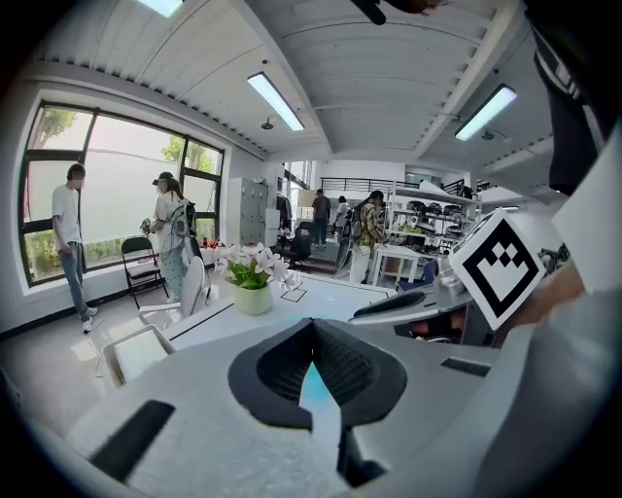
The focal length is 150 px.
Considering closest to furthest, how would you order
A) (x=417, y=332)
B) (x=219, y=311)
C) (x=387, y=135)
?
1. (x=417, y=332)
2. (x=219, y=311)
3. (x=387, y=135)

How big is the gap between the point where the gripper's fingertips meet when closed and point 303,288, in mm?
521

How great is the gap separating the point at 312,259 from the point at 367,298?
289.5cm

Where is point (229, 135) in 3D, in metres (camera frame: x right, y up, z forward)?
(-1.686, 2.290, 2.396)

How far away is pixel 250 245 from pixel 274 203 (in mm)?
1541

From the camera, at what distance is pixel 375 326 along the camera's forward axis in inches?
5.24

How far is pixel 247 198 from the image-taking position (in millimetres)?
2902

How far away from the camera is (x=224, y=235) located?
3.033 metres

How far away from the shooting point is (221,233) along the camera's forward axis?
3.059 m

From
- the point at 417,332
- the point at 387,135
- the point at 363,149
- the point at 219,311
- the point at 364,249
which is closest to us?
the point at 417,332

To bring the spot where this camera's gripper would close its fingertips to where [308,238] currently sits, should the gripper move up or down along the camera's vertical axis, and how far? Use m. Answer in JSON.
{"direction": "up", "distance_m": 0.189}

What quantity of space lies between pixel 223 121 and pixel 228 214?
6.233 feet

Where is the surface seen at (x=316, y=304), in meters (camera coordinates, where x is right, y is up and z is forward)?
(0.018, -0.207, 0.493)

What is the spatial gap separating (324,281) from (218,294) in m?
1.844

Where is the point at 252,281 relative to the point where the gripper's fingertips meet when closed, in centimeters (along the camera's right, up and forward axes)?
(-17.7, -4.9, 29.0)

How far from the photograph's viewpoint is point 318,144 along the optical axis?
10.580 feet

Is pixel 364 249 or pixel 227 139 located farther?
pixel 227 139

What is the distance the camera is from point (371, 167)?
15.117ft

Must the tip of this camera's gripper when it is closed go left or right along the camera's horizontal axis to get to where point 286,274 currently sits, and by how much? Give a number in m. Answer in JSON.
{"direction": "left", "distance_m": 0.092}

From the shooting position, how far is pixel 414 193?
8.237ft

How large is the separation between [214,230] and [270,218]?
4.655 feet

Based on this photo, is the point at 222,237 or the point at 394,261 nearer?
the point at 394,261

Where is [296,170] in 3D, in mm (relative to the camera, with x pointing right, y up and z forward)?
(-528, 2789, 5088)

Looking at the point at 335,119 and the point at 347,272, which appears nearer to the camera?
the point at 335,119

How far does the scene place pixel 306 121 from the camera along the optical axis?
2.227 metres

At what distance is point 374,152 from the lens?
2.919 m

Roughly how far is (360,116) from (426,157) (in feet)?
6.340
